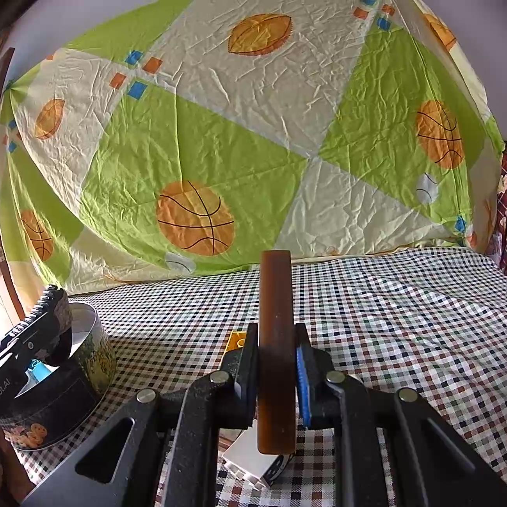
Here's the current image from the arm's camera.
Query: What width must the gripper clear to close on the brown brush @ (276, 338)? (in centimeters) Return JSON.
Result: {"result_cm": 1.5}
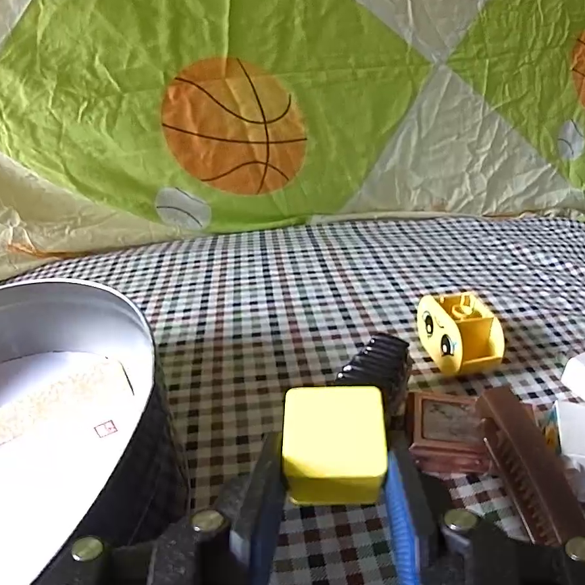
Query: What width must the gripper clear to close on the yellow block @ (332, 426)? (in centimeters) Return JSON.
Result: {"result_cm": 2.9}
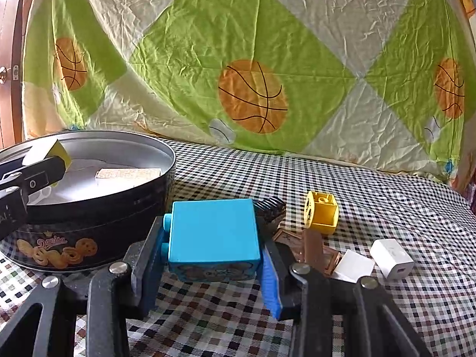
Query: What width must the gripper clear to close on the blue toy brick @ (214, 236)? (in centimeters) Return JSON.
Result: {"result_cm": 3.7}
